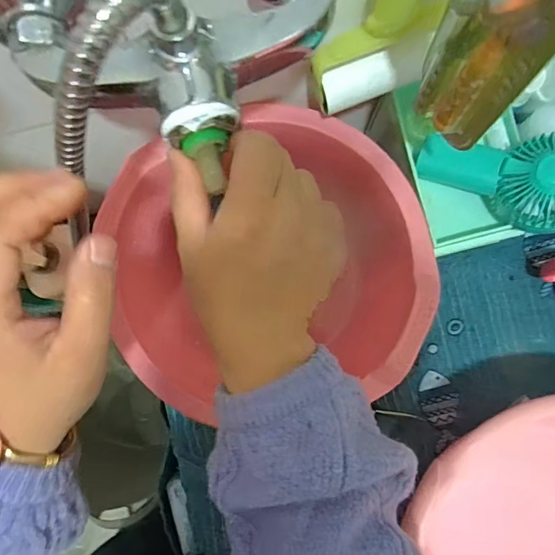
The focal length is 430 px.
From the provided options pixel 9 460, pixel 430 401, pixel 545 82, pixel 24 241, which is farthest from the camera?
pixel 430 401

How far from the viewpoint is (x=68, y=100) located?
0.182 m

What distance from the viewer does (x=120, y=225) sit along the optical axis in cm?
37.8

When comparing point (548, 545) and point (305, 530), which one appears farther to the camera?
point (548, 545)

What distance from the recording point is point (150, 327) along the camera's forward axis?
0.395m

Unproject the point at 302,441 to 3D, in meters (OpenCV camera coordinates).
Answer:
(0.013, 0.082, 0.212)

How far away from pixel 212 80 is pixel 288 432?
183 mm

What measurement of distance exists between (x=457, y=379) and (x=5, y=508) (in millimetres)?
430

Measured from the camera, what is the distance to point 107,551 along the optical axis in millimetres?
639

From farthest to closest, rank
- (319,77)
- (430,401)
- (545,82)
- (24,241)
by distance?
(430,401)
(545,82)
(319,77)
(24,241)

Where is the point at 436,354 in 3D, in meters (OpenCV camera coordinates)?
(0.178, 0.088, 0.480)

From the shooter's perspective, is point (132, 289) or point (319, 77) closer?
point (319, 77)

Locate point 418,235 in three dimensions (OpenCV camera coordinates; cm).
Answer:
(12.4, -3.5, 38.2)

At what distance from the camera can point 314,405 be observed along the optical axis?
21.7 centimetres

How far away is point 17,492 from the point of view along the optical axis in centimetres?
20.3

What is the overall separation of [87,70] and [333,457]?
0.650 ft

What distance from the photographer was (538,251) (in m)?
0.492

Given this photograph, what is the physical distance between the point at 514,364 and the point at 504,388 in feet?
0.097

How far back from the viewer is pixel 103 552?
635mm

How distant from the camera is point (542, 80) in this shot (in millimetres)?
389

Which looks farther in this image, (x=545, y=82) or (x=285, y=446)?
(x=545, y=82)

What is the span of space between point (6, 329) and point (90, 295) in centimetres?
3.5

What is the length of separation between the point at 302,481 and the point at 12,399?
13.6 centimetres
